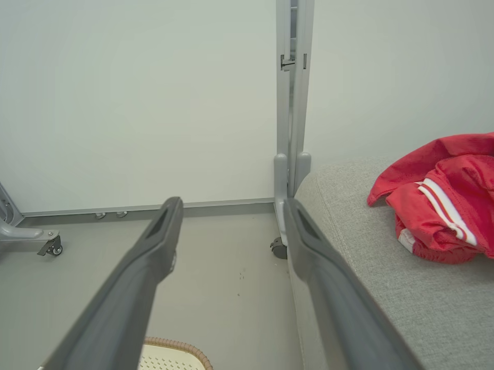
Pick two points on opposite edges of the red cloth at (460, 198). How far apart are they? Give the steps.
Actual size: about 12.8 cm
Edges: (460, 135), (460, 262)
Apparent size = 262 - 135 = 127 px
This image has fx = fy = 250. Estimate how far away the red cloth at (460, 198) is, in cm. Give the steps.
Distance from the camera = focal length * actual size / apparent size = 250 * 12.8 / 127 = 25.2 cm
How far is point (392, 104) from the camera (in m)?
0.662
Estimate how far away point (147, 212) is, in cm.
97.9
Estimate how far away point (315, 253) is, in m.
0.078
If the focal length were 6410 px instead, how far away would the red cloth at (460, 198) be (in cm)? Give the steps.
Distance from the camera = focal length * actual size / apparent size = 6410 * 12.8 / 127 = 646.0 cm
